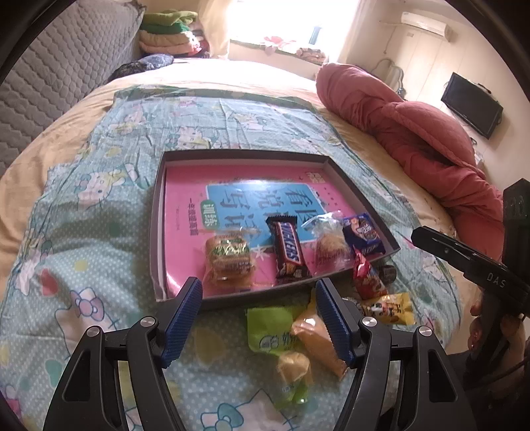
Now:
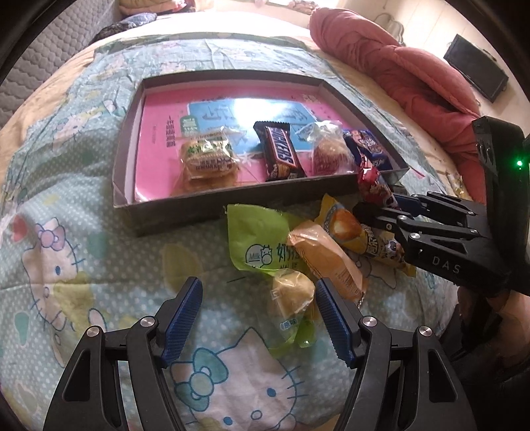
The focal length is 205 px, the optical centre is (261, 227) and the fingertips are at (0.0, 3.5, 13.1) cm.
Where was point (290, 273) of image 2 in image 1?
[291, 353]
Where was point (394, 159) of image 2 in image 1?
[388, 240]
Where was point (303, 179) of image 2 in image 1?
[305, 281]
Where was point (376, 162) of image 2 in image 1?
[370, 248]
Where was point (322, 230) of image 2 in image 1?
[318, 319]
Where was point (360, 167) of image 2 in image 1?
[355, 263]
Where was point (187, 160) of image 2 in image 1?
[214, 262]
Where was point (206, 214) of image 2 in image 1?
[228, 306]
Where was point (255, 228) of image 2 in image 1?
[267, 324]
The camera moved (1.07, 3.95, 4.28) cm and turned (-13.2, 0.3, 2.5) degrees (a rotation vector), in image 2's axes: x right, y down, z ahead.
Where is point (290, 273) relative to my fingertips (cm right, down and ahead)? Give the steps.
Same point in image 1: (291, 353)
Lens distortion: too large to triangulate
Depth ≈ 12.3 cm
Right of the camera = (x − centre x) × depth / focal length = (290 − 261) × 12.3 / 205 = 1.7 cm
Down from the camera = (y − centre y) × depth / focal length = (273 − 227) × 12.3 / 205 = 2.8 cm
Offset = (right, down, depth) − fingertips = (1.7, 2.8, 12.3) − (0.0, 3.5, 13.1) = (1.7, -0.7, -0.8) cm
Is that point where the fingertips would close? yes
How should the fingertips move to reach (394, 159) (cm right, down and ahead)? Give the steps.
Same point in image 1: (388, 240)
Lens distortion: too large to triangulate
Depth ≈ 21.7 cm
Right of the camera ≈ 17.6 cm
Down from the camera ≈ -8.9 cm
Offset = (right, down, depth) − fingertips = (17.6, -8.9, 21.7) − (0.0, 3.5, 13.1) = (17.6, -12.4, 8.6) cm
Is that point where the fingertips would close? no
